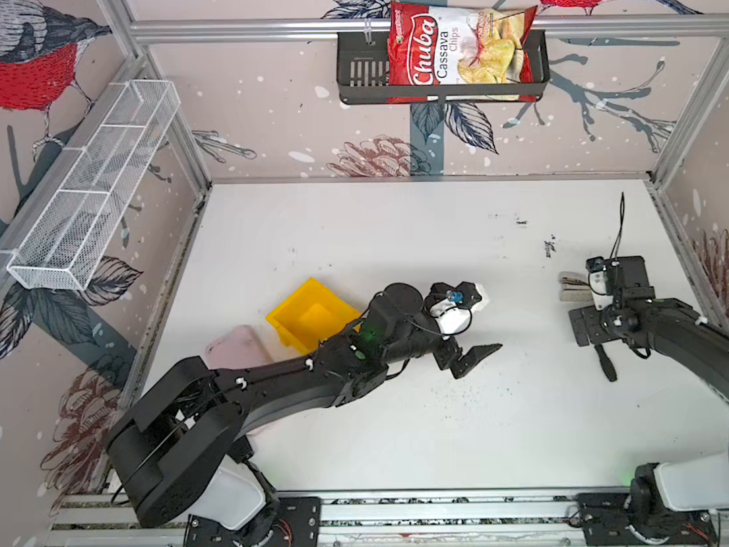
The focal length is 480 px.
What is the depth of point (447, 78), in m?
0.896
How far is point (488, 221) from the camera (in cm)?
114.5
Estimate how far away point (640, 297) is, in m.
0.731
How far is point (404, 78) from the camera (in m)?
0.906
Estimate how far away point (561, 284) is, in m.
1.024
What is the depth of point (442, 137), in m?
1.191
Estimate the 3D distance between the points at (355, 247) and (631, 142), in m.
0.736
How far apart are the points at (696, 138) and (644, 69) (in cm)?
22.8
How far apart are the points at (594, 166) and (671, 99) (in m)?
0.237
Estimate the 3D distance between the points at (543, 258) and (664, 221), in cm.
34.0
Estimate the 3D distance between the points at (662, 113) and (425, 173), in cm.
58.3
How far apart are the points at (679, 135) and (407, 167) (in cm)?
66.3
